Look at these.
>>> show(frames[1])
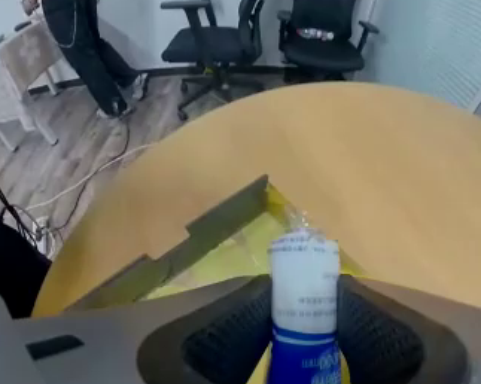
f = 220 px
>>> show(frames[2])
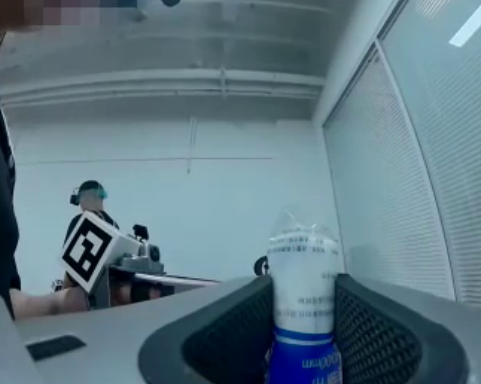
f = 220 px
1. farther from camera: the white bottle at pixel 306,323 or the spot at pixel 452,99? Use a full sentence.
Between the white bottle at pixel 306,323 and the spot at pixel 452,99, the object deeper in the scene is the spot at pixel 452,99.
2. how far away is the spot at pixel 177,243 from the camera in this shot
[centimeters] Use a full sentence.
The estimated depth of the spot at pixel 177,243 from the camera is 205.9 cm.
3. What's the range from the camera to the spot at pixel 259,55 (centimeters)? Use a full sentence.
Measured from the camera, the spot at pixel 259,55 is 240.0 cm away.
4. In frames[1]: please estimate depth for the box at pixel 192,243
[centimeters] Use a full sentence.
In camera coordinates, the box at pixel 192,243 has a depth of 18.8 cm.
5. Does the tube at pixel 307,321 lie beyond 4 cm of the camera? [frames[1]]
yes
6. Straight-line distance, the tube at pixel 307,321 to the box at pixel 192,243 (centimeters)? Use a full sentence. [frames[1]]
The box at pixel 192,243 lies at a distance from the tube at pixel 307,321 of about 12.0 cm.
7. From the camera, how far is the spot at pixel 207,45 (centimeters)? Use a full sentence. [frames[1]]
The spot at pixel 207,45 lies at roughly 108.4 cm from the camera.
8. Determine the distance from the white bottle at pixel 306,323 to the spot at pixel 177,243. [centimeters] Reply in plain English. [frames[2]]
Straight-line distance, the white bottle at pixel 306,323 to the spot at pixel 177,243: 209.0 cm.
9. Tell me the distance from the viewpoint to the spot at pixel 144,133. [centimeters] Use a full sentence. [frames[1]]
The spot at pixel 144,133 sits 147.5 cm from the camera.
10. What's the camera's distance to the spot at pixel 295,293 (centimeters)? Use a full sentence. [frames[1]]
Along the camera's viewing axis, the spot at pixel 295,293 is 9.4 cm out.
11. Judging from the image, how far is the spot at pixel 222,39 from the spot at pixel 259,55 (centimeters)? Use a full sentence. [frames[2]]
As the crow flies, the spot at pixel 222,39 to the spot at pixel 259,55 is 48.3 cm.
